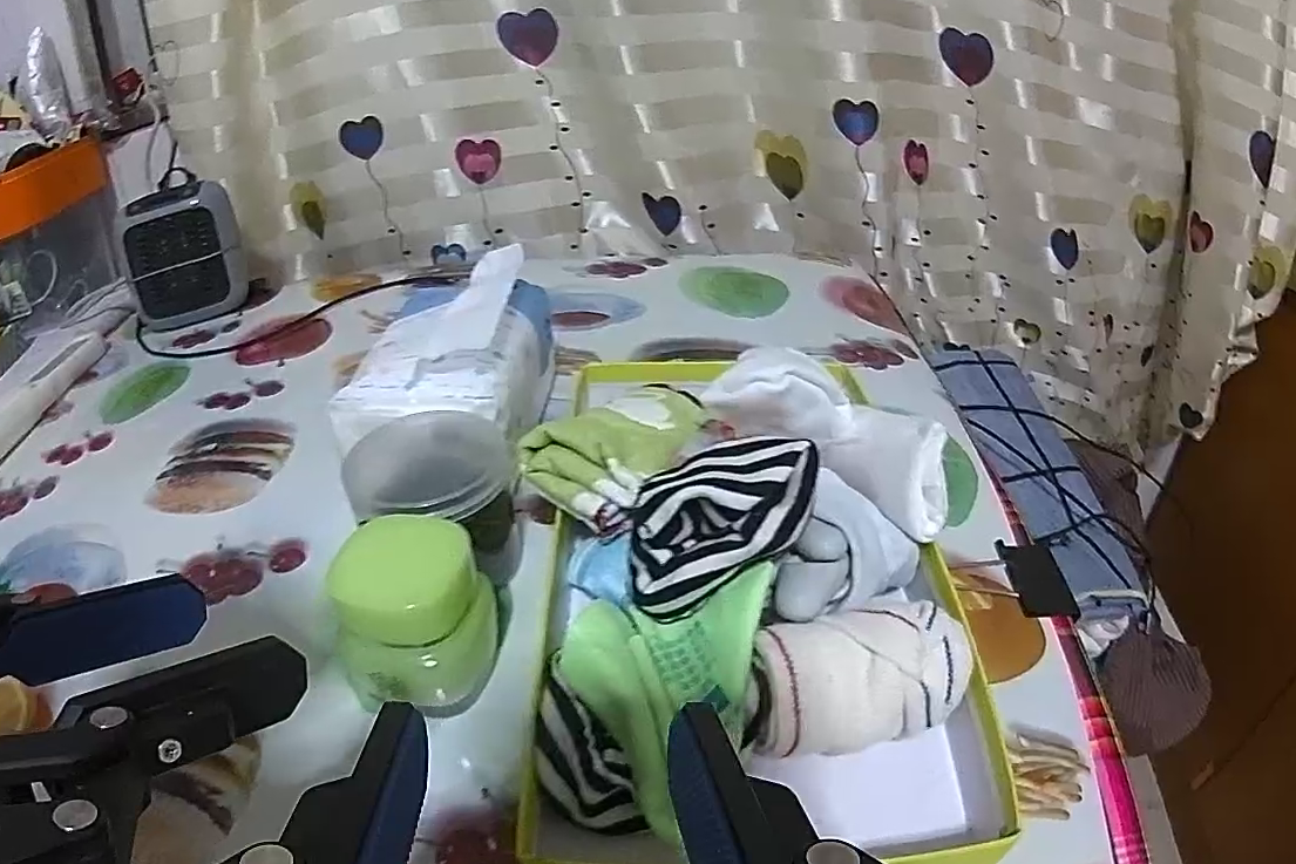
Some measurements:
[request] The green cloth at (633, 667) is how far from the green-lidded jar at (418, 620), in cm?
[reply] 7 cm
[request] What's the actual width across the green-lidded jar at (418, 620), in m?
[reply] I'd estimate 0.06 m.
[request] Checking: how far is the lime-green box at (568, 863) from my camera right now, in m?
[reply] Maybe 0.18 m.
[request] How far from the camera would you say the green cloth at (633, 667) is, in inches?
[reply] Looks like 9 in.
